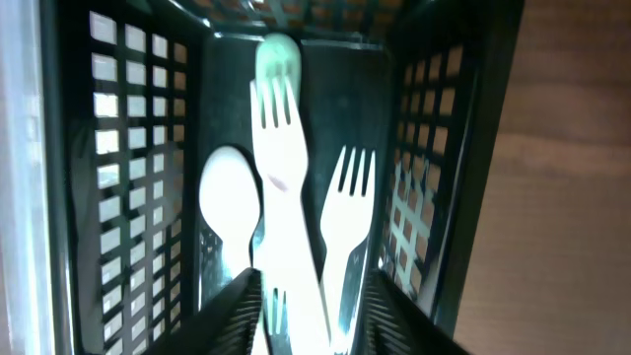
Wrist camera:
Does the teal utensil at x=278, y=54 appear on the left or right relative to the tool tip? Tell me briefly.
Left, as far as I can tell.
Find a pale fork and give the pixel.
x=281, y=197
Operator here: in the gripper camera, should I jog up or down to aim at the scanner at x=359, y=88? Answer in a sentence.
I don't see any scanner in this image.
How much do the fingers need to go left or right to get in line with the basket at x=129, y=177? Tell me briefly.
Looks like 7.1 centimetres left.
